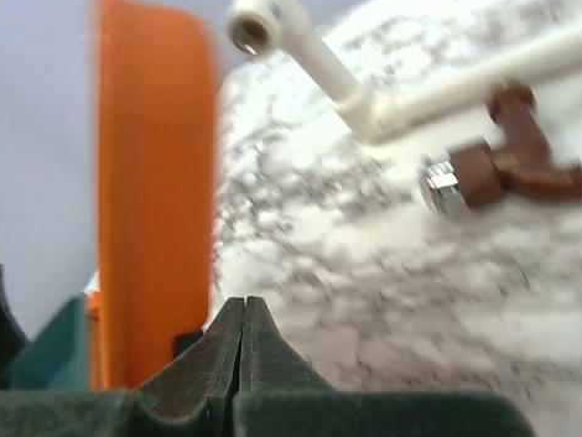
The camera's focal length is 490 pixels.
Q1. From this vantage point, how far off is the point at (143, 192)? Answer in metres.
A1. Its depth is about 0.133 metres.

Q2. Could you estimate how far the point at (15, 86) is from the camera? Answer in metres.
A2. It's about 0.730 metres away.

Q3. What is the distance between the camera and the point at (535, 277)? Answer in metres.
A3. Maybe 0.250 metres.

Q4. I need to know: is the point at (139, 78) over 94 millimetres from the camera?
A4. yes

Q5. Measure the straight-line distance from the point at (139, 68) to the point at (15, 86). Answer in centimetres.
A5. Estimated: 71.4 centimetres.

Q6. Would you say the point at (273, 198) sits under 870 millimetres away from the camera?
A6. yes

